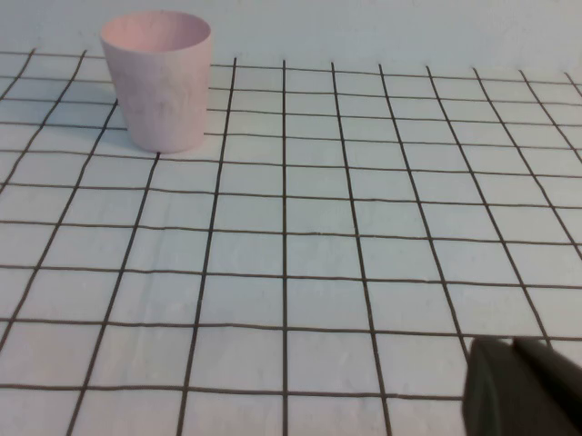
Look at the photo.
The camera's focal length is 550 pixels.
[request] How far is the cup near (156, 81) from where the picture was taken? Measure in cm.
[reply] 34.2 centimetres
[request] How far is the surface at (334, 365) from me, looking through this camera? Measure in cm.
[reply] 26.5 centimetres
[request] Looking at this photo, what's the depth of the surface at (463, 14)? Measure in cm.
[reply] 46.0 centimetres
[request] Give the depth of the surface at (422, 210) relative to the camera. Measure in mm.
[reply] 351 millimetres
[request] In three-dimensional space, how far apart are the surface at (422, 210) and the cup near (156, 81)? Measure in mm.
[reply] 185 millimetres
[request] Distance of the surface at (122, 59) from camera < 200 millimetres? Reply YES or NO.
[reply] NO
